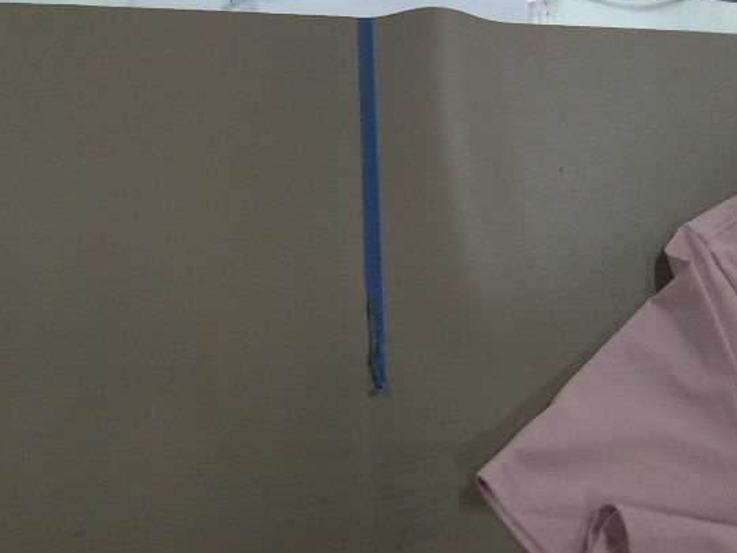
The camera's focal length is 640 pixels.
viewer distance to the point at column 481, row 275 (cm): 36.9
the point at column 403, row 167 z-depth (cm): 39.1
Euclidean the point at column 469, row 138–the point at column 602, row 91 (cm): 10.2
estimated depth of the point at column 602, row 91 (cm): 42.9
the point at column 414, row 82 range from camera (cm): 41.6
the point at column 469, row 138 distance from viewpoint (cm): 40.4
